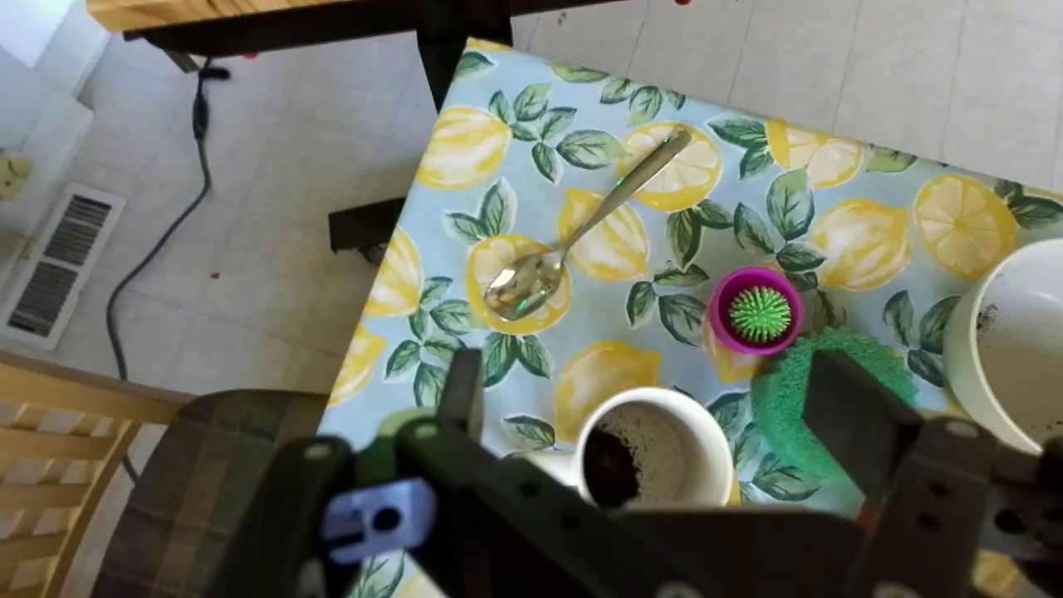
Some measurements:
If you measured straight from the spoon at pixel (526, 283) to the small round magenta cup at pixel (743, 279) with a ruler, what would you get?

14.9 centimetres.

